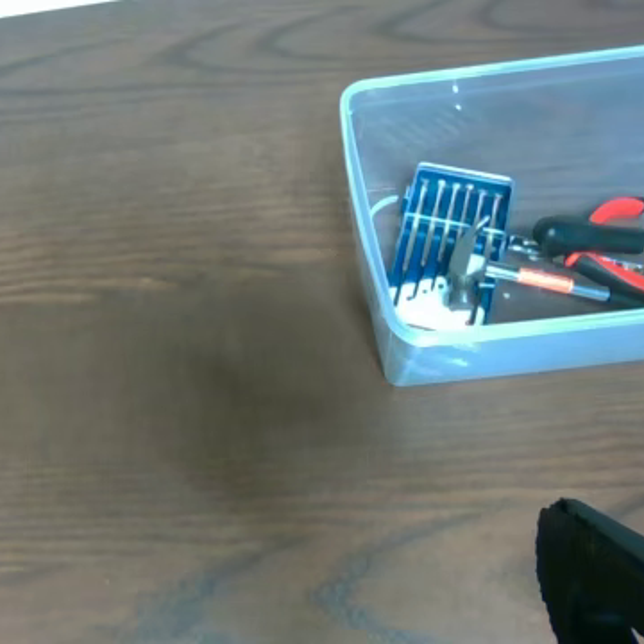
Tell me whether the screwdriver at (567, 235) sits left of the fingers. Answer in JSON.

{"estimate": false}

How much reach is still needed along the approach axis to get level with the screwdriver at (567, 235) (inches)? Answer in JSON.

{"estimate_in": 11.3}

